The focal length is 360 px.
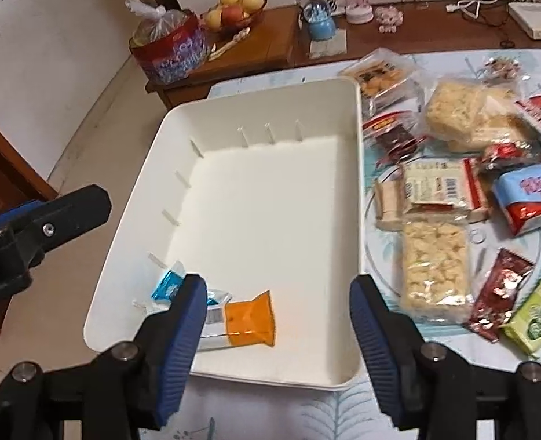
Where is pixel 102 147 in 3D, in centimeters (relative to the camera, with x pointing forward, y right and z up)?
(185.5, -97.5, 40.1)

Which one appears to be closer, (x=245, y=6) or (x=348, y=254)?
(x=348, y=254)

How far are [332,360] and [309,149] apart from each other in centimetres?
25.9

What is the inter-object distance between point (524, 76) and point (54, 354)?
1.69m

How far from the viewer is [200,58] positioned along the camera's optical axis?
3.327ft

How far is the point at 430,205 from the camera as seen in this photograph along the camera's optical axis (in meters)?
0.31

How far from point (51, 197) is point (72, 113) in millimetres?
558

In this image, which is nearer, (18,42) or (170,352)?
(170,352)

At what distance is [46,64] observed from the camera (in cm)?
163.5

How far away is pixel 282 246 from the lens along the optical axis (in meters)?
0.38

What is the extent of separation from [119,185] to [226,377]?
1566 millimetres

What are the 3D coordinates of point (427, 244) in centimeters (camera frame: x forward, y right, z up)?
(29.7, 14.0, -2.4)

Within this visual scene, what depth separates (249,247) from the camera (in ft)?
1.27

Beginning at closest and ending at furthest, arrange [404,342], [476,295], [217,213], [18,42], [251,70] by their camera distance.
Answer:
[404,342], [476,295], [217,213], [251,70], [18,42]

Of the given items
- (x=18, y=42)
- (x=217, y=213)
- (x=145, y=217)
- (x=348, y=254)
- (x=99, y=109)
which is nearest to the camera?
(x=348, y=254)

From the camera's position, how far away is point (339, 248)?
0.35 m

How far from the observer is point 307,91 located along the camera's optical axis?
1.268ft

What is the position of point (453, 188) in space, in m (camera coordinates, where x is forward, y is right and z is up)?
(0.314, 0.179, 0.028)

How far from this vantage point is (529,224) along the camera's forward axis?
0.27m

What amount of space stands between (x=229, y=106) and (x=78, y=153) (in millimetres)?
1885

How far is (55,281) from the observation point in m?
1.41

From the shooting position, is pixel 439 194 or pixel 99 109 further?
pixel 99 109

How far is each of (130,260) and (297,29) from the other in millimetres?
1006
